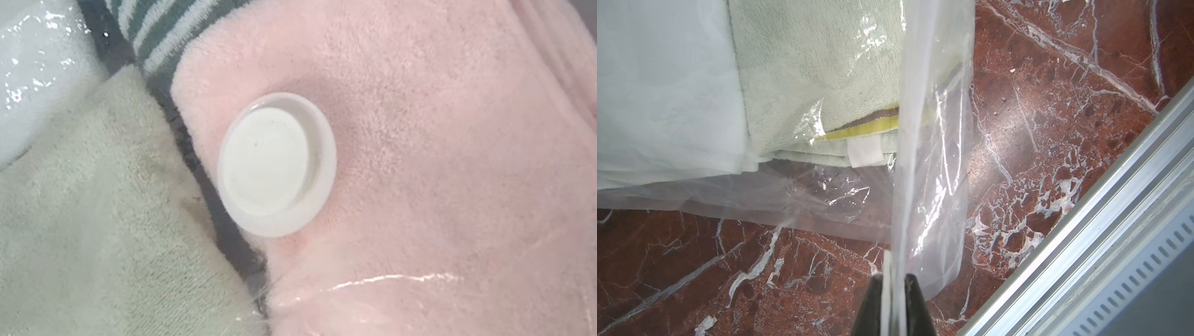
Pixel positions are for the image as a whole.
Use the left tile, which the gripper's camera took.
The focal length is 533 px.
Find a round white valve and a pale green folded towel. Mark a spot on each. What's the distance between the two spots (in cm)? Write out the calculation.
Round white valve: pixel (278, 166), depth ≈ 16.9 cm
Pale green folded towel: pixel (88, 276), depth ≈ 24.0 cm
Offset across the image ≈ 10.1 cm
Depth offset = 24.0 − 16.9 = 7.1 cm
Distance = √(offset across the image² + depth offset²) = √(10.1² + 7.1²) = 12.3 cm
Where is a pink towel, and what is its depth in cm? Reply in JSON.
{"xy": [440, 293], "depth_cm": 16.8}
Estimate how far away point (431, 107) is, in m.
0.17
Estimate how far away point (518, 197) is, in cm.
16.3
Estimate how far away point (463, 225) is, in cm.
16.7
